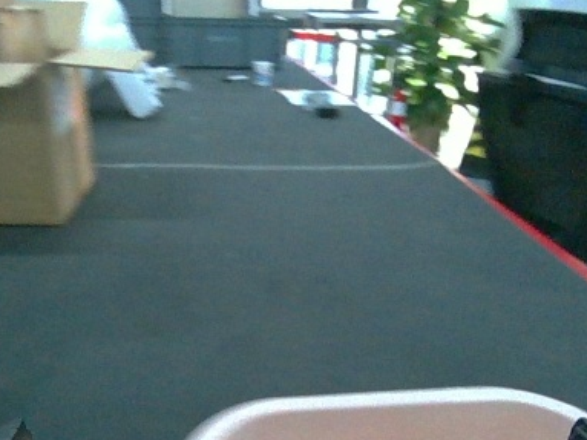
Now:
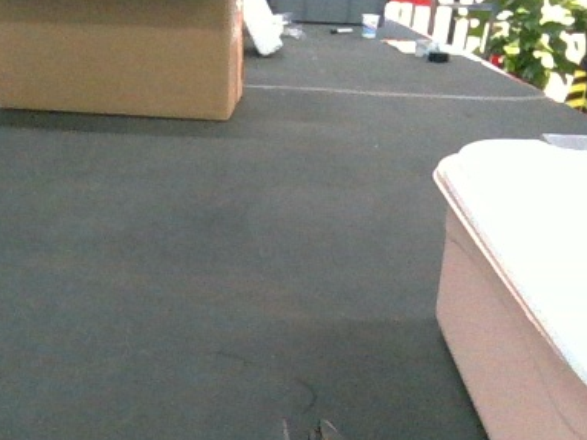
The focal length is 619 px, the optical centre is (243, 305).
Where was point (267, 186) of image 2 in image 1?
[76, 338]
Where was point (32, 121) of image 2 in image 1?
out of view
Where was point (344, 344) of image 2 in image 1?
out of view
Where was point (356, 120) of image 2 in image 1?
[217, 212]
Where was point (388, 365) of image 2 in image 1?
out of view
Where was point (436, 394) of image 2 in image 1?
out of view
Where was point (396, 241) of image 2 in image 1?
hidden
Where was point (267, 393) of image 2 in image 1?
out of view
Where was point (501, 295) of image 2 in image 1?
out of view
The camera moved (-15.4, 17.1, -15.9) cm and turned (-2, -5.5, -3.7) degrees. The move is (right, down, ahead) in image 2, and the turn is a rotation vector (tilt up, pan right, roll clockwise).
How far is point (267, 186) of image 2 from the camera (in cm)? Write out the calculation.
Match in image 1: (76, 338)
Lens distortion: small
Corrected for the turn = (76, 338) rotated by (2, 5.5, 3.7) degrees = (137, 307)
Shift in x = 137 - 267 = -130 px
Pixels from centre = 137 - 243 = -106 px
Depth = (focal length * move right - pixels from centre * move ahead) / shift = (619 * (-15.4) - (-106) * (-15.9)) / (-130) = (-9532.6 - 1685.4) / (-130) = -11218 / (-130) = 86.3 cm
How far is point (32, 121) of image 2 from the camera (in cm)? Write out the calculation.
Match in image 1: out of view, so can't triangulate
Depth: about 112.0 cm
